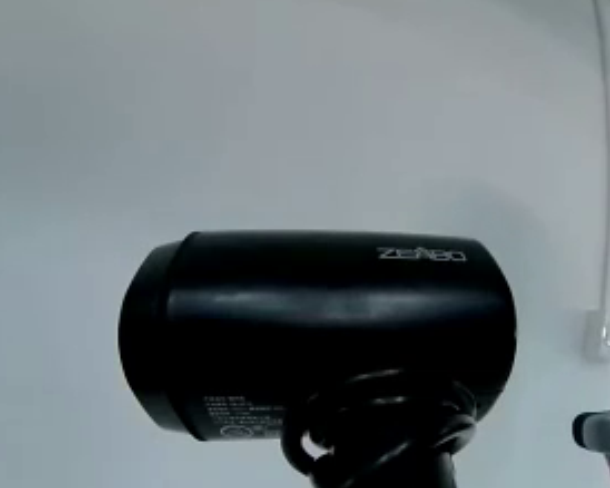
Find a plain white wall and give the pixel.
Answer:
(21, 119)

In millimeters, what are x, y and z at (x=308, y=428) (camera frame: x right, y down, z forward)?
(-1, 54, 91)

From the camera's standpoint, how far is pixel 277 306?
9.8 centimetres

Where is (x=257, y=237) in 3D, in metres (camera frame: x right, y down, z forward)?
(-0.016, -0.002, 0.115)

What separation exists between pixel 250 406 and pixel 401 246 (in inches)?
2.72

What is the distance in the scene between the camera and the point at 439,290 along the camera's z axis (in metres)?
0.094

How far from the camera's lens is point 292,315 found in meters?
0.097

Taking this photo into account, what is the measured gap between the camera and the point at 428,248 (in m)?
0.105

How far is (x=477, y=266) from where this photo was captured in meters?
0.099

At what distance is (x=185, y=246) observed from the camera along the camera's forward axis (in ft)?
0.377

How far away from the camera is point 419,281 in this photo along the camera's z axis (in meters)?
0.096

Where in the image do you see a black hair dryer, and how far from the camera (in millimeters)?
(319, 333), 94 millimeters

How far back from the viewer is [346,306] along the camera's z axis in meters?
0.096
